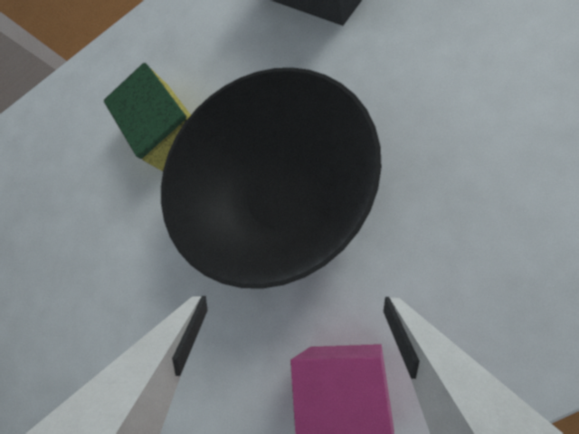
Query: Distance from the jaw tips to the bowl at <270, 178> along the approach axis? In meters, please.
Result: Something like 0.157m.
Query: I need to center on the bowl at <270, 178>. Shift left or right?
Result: Left.
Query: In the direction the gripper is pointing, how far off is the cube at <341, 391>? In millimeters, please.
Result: About 26mm along the axis.
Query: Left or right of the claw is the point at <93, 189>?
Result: Easy: left.
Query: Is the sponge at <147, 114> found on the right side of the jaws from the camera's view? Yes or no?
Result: No
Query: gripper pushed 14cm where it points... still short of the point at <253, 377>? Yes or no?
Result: No
